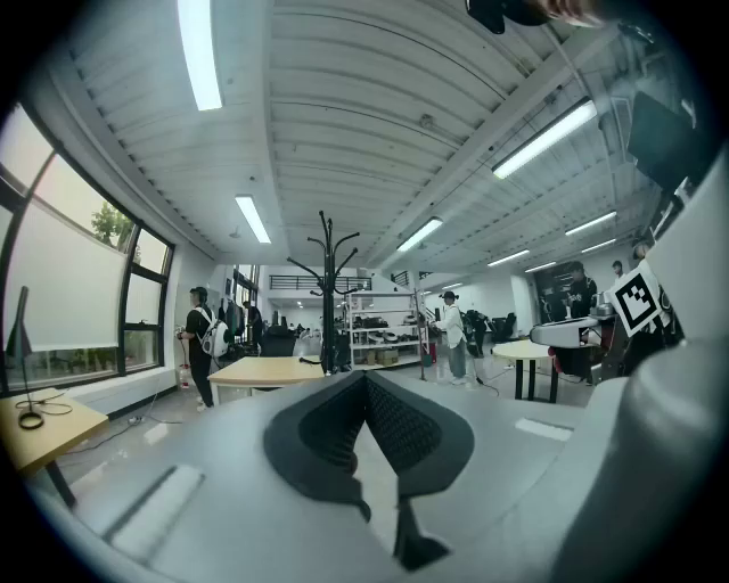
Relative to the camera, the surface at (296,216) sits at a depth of 258 centimetres.
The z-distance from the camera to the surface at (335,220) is 278 centimetres.
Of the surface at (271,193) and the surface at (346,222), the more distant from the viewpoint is the surface at (346,222).
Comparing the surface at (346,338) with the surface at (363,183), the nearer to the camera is the surface at (363,183).
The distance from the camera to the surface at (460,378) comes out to 264 centimetres.
